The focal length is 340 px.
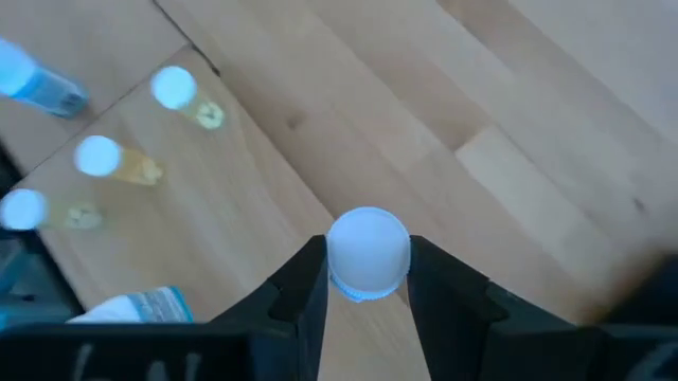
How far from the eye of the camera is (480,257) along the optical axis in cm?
27.8

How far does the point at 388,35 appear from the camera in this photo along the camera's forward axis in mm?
325

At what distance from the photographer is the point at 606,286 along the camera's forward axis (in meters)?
0.26

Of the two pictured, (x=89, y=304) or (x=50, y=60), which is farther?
(x=50, y=60)

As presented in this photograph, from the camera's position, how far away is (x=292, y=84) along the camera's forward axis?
12.90 inches

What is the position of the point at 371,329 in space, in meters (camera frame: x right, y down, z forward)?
(0.024, 0.101, 0.241)

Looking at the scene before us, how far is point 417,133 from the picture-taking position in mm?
306

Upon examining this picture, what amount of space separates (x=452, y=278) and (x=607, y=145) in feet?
0.95

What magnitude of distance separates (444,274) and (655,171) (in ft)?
0.99

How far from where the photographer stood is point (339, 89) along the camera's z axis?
0.32m

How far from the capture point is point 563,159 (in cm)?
27.9

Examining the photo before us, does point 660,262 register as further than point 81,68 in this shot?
No

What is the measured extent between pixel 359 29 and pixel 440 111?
11.3cm

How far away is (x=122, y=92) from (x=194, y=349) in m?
0.39

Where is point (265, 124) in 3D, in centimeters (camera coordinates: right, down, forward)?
(-6.9, -6.0, 32.4)

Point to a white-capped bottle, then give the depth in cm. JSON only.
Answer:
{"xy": [368, 252], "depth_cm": 9.9}

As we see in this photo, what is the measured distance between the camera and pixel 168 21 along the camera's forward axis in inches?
13.88

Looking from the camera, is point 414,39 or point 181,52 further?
point 414,39
